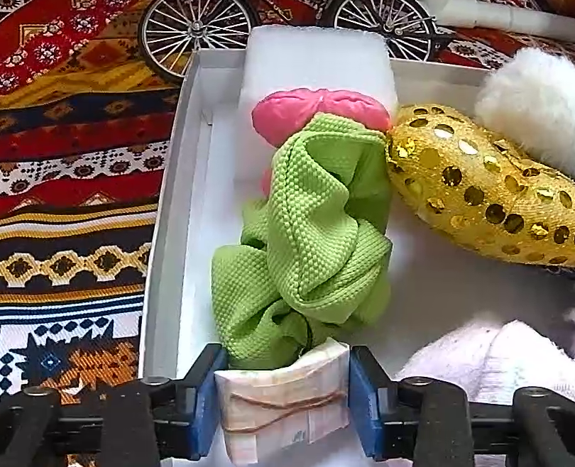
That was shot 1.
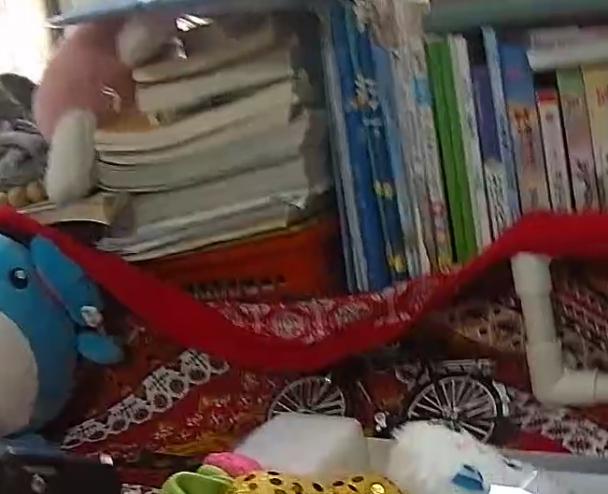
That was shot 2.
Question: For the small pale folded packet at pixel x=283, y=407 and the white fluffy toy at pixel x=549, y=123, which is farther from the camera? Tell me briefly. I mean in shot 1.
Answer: The white fluffy toy, I'd say.

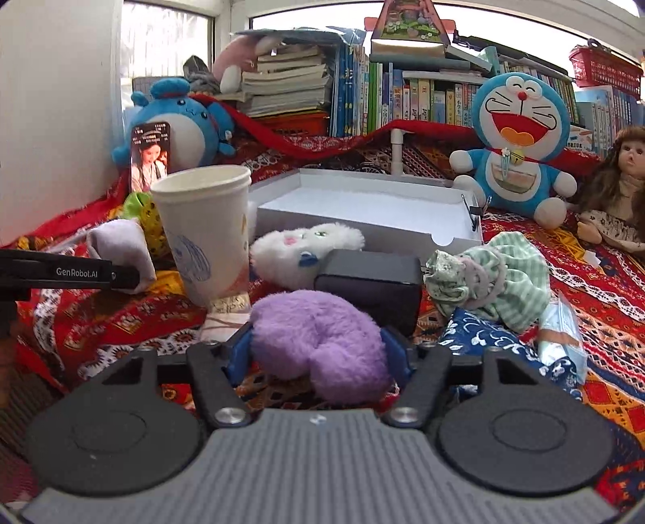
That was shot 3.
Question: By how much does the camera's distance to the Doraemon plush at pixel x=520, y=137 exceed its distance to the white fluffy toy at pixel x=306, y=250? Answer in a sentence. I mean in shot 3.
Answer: That's about 0.134 m.

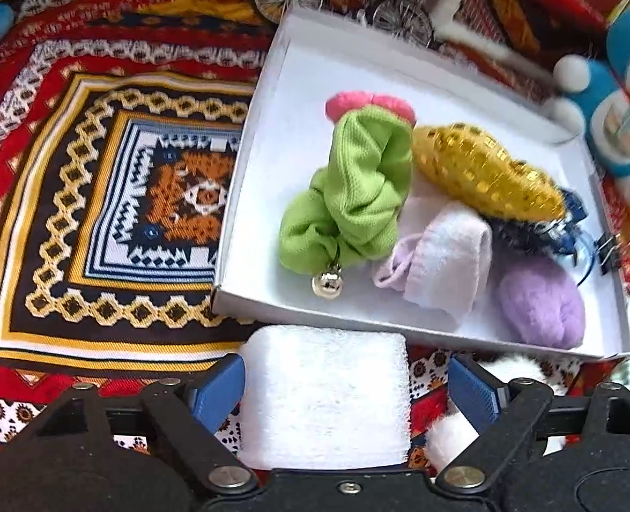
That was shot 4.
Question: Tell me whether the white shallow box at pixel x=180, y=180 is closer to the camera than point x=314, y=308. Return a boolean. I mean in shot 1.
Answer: false

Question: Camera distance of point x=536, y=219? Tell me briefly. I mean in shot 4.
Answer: Close to 0.188 m.

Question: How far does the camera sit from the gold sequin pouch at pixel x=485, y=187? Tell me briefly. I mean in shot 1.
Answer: Close to 0.148 m.

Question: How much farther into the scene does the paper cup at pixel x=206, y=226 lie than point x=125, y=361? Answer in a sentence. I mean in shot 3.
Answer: The gap is 0.114 m.

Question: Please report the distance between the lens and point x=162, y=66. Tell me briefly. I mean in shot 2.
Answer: Looks like 0.570 m.

